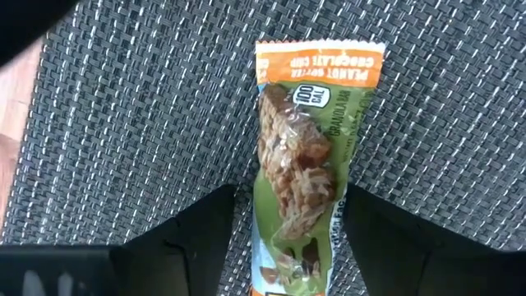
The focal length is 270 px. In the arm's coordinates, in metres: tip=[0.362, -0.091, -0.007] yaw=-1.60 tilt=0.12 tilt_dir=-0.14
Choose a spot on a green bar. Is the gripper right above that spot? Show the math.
Green bar: pixel (308, 164)
Going straight down, the gripper lands at: (289, 197)
Gap right in the picture ≈ 0.003 m
Gap up in the picture ≈ 0.019 m
Picture right, in the arm's axes = (cos(yaw), sin(yaw)) = (cos(-1.60), sin(-1.60)) = (-0.029, -1.000)
Picture up, in the arm's axes = (-sin(yaw), cos(yaw)) = (1.000, -0.029)
Move = gap right · picture right + gap up · picture up = 0.003 · (-0.029, -1.000) + 0.019 · (1.000, -0.029) = (0.019, -0.004) m
Goal = tip + move = (0.362, -0.091) + (0.019, -0.004) = (0.381, -0.095) m
Length of the move = √(0.019² + (-0.004)²) = 0.019 m
Lined up (within 0.02 m)? 0.019 < 0.02, so yes
